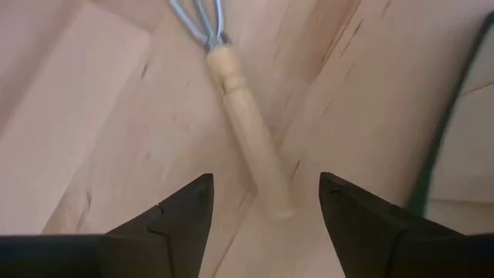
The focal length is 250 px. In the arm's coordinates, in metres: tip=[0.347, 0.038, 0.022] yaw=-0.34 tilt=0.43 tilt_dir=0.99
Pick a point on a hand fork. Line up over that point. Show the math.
Hand fork: pixel (246, 132)
Spot straight below the gripper: (262, 179)
Error right in the image ≈ -0.007 m
Error up in the image ≈ 0.024 m
Image right, in the arm's axes = (cos(yaw), sin(yaw)) = (cos(-0.34), sin(-0.34)) = (0.943, -0.333)
Image up, in the arm's axes = (-sin(yaw), cos(yaw)) = (0.333, 0.943)
Move = error right × image right + error up × image up = -0.007 × (0.943, -0.333) + 0.024 × (0.333, 0.943) = (0.001, 0.025) m
New position = tip + move = (0.347, 0.038) + (0.001, 0.025) = (0.348, 0.063) m
Length of the move = √(0.001² + 0.025²) = 0.025 m
Lined up already (within 0.02 m)? 0.025 ≥ 0.02, so no
